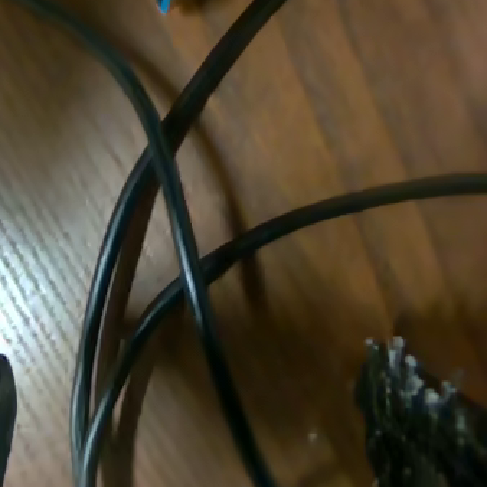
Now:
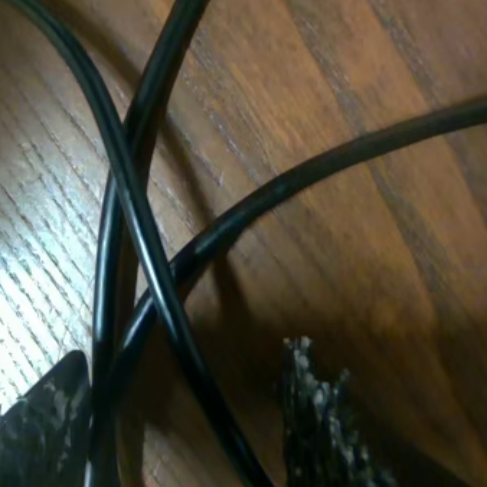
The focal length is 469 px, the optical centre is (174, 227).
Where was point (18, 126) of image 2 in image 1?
[71, 161]
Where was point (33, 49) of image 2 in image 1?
[90, 93]
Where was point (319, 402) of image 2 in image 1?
on the gripper
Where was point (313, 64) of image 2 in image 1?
[319, 137]
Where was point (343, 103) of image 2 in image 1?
[340, 171]
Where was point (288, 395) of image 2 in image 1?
on the gripper
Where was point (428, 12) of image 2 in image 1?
[416, 107]
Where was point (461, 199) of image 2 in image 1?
[427, 259]
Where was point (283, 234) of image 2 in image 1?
[280, 272]
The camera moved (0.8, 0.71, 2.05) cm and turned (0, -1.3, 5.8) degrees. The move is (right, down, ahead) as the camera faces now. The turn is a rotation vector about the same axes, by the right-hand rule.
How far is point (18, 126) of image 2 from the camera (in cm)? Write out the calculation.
Match in image 1: (71, 161)
Lens distortion: small
Corrected for the turn = (71, 161) rotated by (0, 1.3, -5.8) degrees = (76, 171)
Shift in x = 76 - 18 = 58 px
Pixels from centre = 76 - 174 = -98 px
Depth = (focal length × move right - pixels from centre × move ahead) / shift = (469 × 0.8 - (-98) × 2.05) / 58 = (375.2 - (-200.9)) / 58 = 576.1 / 58 = 9.9 cm
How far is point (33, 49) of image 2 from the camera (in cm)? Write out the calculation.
Match in image 1: (90, 93)
Lens distortion: small
Corrected for the turn = (90, 93) rotated by (0, 1.3, -5.8) degrees = (88, 102)
Shift in x = 88 - 33 = 55 px
Pixels from centre = 88 - 174 = -86 px
Depth = (focal length × move right - pixels from centre × move ahead) / shift = (469 × 0.8 - (-86) × 2.05) / 55 = (375.2 - (-176.3)) / 55 = 551.5 / 55 = 10.0 cm
